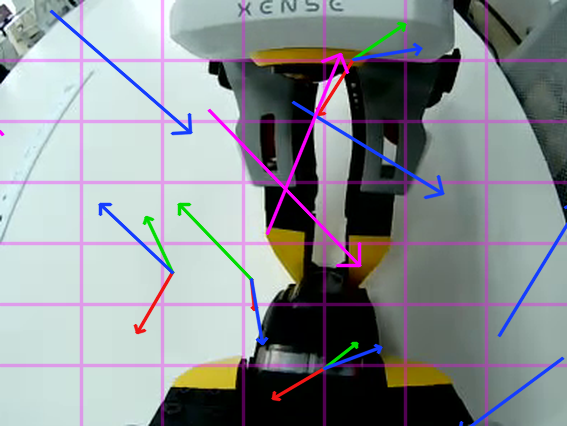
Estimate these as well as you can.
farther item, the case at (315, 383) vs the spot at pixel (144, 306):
The spot at pixel (144, 306)
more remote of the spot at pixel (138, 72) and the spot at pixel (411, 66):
The spot at pixel (138, 72)
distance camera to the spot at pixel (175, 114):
285 mm
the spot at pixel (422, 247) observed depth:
182 mm
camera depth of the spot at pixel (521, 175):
193 mm
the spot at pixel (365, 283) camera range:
179 mm
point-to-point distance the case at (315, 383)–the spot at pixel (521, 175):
231 mm
